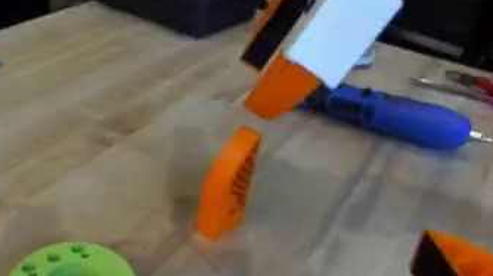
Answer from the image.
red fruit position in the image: not in view
